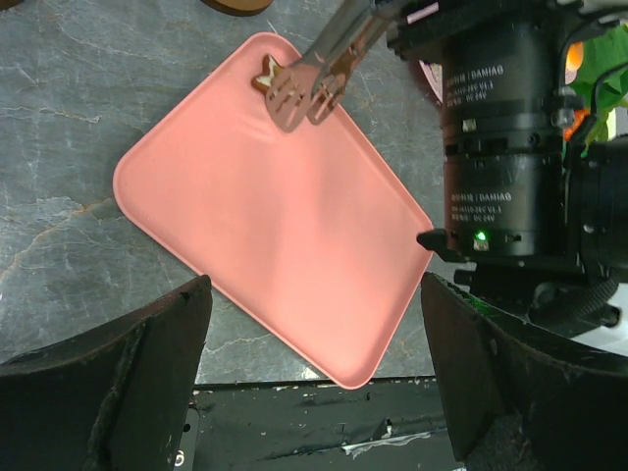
(1) left/right distance from the fingertips to the pink rectangular tray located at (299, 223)
Use centimetres.
Solution: 1.7 cm to the left.
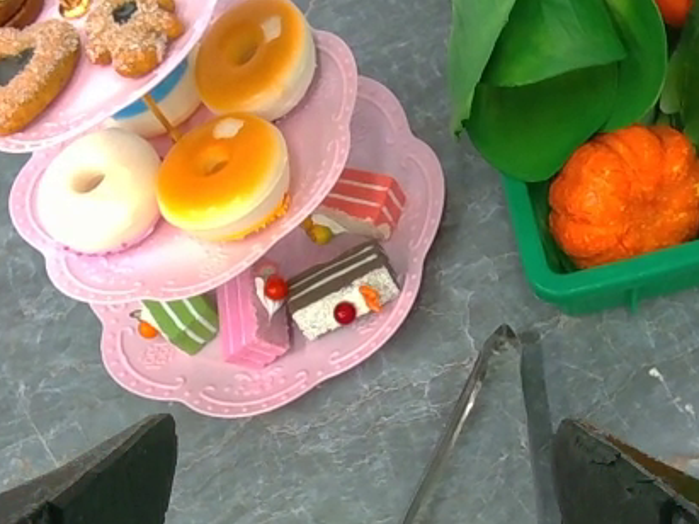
(2) left/right distance from the fingertips to the flower cookie located at (131, 22)
Use centimetres.
Solution: 8.7 cm to the left.
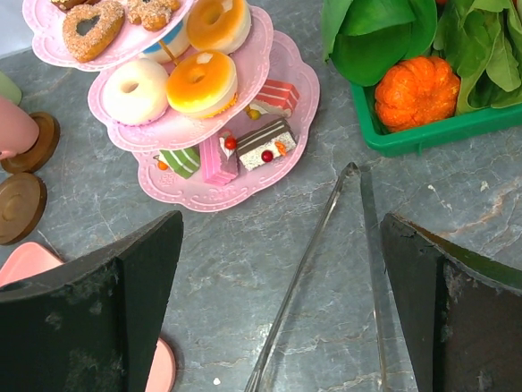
(3) left/right distance from the fingertips to the heart cookie located at (92, 27)
Use centimetres.
Solution: 13.6 cm to the left.
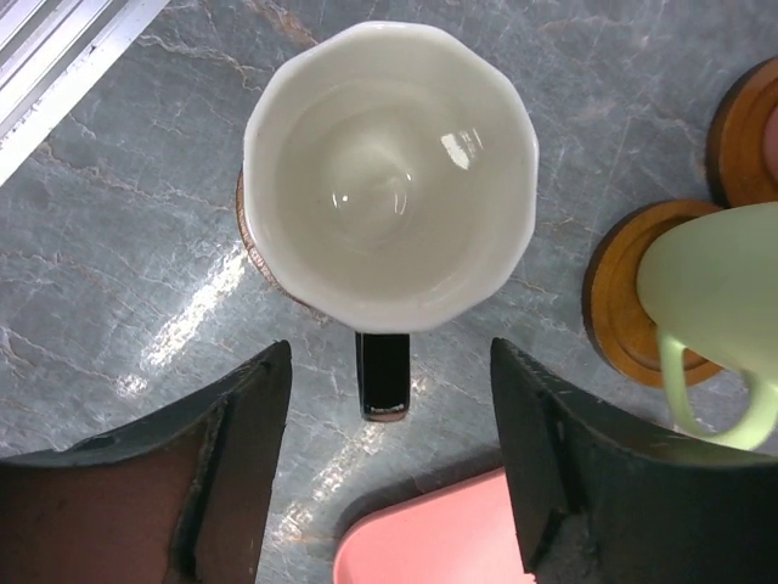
(4) left/right distance from the fingertips to the pink rectangular tray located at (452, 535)
Use centimetres.
Solution: 3.5 cm to the right.
